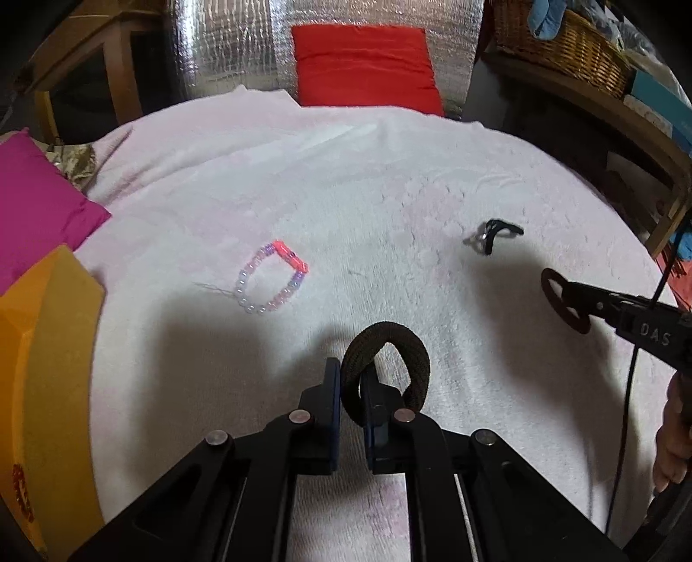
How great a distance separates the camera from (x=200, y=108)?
341 mm

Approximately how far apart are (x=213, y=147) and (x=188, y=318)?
0.32 m

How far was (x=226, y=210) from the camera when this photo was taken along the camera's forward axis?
0.23 metres

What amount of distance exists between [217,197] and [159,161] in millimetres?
216

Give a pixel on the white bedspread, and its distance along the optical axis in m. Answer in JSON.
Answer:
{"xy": [346, 182], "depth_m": 0.253}

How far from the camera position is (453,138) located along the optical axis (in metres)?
0.38

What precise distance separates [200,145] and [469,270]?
0.42 meters

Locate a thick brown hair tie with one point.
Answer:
(387, 368)

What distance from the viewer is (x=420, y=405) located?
113 mm

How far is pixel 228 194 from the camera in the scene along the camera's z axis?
248 mm

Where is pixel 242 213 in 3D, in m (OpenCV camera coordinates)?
(-0.095, -0.077, 0.223)

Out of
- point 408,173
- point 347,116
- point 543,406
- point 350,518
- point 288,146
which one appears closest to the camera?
point 350,518

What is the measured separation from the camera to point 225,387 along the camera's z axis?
0.436ft

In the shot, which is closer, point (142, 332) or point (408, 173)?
point (142, 332)

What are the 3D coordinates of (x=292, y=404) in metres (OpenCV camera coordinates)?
(-0.028, 0.057, 0.130)

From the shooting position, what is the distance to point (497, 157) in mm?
350

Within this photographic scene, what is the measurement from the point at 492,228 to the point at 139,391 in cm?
29.3

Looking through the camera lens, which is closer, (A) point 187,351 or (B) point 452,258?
(A) point 187,351

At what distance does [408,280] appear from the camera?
0.18 m
